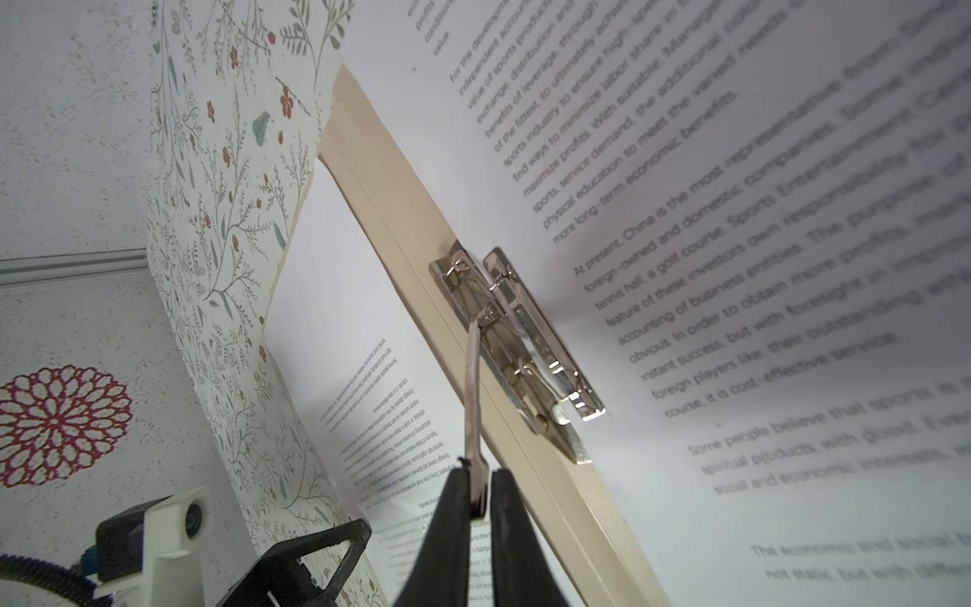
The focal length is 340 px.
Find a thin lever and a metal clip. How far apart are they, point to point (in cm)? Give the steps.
Thin lever: pixel (477, 464), depth ≈ 9.7 cm
Metal clip: pixel (531, 363), depth ≈ 14.0 cm
Offset across the image ≈ 2.9 cm
Depth offset = 14.0 - 9.7 = 4.3 cm
Total distance = √(offset across the image² + depth offset²) = √(2.9² + 4.3²) = 5.2 cm
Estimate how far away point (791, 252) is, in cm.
8.4
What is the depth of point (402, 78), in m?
0.151
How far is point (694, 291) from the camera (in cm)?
9.9
